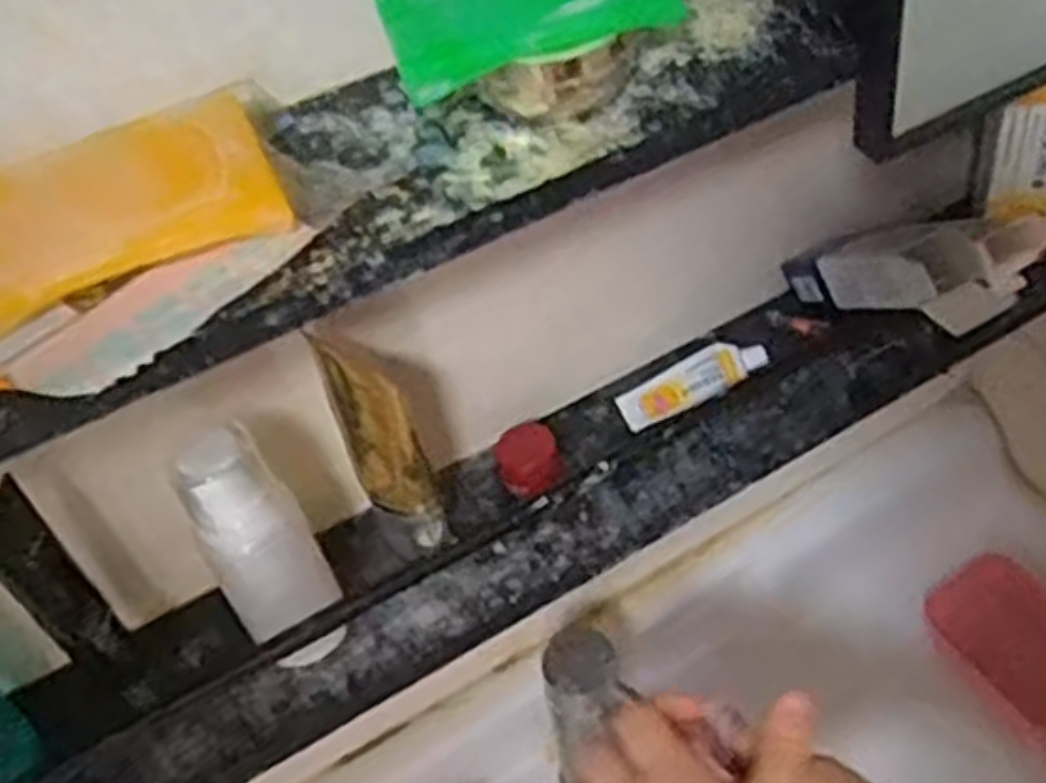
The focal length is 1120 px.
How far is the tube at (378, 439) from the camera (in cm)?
51.3
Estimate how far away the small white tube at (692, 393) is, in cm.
62.3
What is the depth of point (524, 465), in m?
0.572
